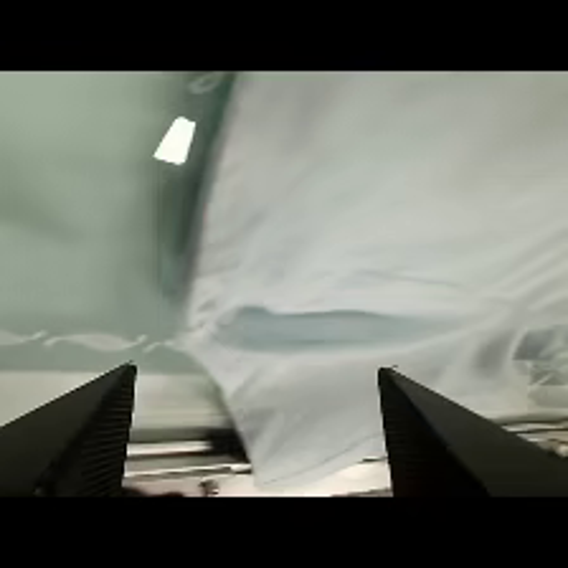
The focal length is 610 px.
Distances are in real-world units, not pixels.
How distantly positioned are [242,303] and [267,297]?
11 millimetres

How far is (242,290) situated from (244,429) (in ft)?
0.436

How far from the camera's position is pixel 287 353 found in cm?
29.5

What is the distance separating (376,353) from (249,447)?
0.104 metres

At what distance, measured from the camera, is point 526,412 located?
48.5cm

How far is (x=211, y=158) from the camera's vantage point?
18.8cm

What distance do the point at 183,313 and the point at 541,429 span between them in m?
0.409

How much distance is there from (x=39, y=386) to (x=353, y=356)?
0.154 metres

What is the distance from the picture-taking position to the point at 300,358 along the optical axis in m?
0.303

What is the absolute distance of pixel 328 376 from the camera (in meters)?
0.327

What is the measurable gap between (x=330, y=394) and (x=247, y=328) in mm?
101

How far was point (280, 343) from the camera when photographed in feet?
0.935

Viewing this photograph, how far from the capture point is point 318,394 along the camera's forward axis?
342 millimetres

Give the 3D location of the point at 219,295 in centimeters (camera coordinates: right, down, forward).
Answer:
(-1.8, 0.1, 24.2)

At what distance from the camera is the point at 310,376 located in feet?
1.053

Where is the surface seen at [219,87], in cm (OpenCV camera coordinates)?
(-1.3, -5.8, 17.1)

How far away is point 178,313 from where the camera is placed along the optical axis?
0.244 m

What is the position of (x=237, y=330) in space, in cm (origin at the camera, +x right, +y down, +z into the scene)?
(-1.2, 1.6, 26.6)
